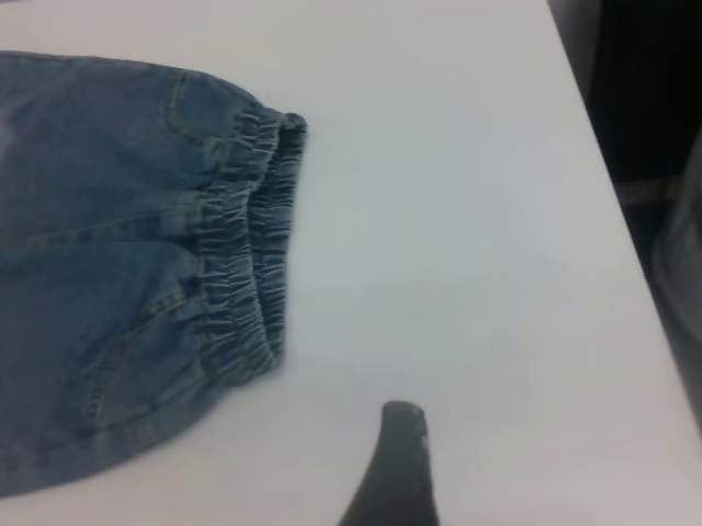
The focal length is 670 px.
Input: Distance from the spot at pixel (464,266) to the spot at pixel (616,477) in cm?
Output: ~17.2 centimetres
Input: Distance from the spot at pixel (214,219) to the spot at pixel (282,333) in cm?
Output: ~11.6 centimetres
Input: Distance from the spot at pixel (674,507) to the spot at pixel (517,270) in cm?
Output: ~18.1 centimetres
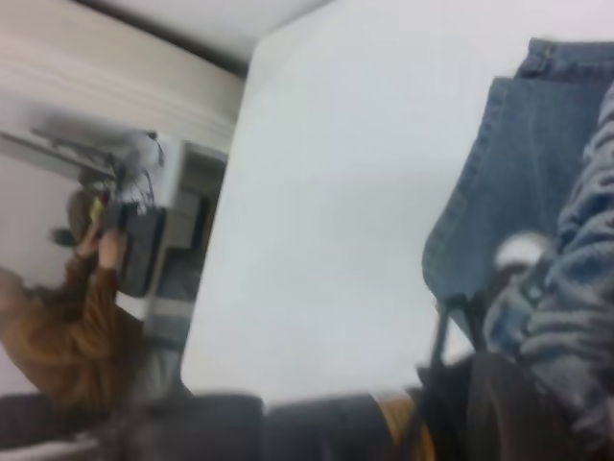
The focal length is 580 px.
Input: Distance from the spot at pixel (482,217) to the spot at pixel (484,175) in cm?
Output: ~3.4 centimetres
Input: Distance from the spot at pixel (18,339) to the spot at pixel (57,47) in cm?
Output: ~158.5 centimetres
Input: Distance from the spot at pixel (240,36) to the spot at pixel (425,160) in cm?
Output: ~62.8 centimetres
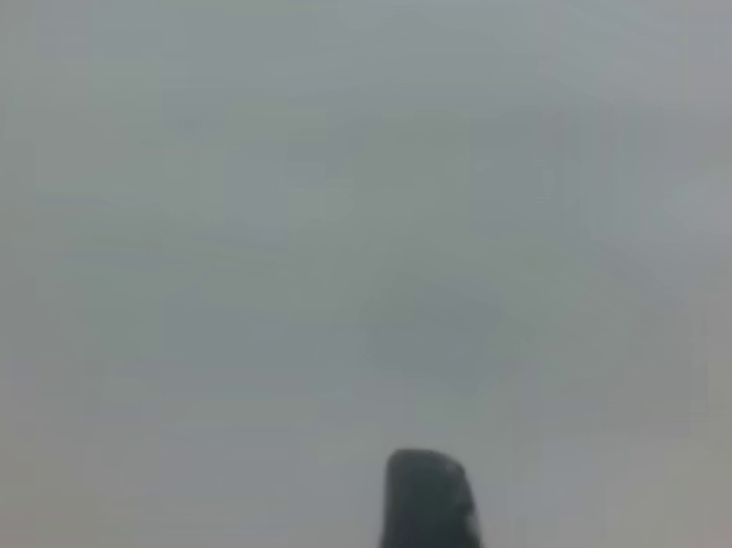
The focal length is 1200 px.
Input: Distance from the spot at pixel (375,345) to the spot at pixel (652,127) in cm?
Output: ~14.1 centimetres
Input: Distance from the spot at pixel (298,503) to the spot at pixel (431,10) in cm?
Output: ~21.2 centimetres
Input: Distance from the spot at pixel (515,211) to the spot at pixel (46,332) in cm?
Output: ~18.3 centimetres
